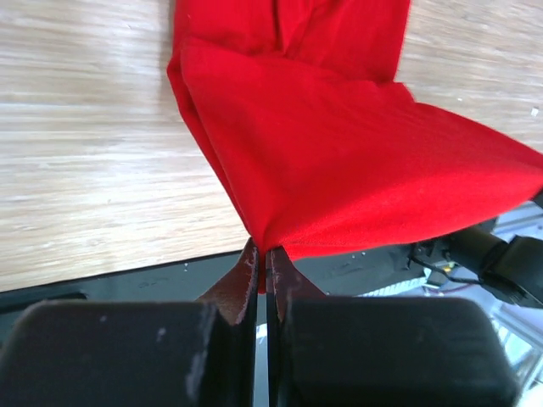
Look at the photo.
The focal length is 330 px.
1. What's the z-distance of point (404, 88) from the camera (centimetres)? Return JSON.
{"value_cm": 31.3}
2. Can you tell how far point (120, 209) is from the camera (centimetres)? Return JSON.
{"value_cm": 26.5}
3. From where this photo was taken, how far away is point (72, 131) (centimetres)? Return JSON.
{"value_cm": 22.8}
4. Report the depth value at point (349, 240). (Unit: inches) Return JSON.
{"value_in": 6.2}
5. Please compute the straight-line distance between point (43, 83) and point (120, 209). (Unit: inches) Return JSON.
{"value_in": 4.0}
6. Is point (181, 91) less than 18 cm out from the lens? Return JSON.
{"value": false}
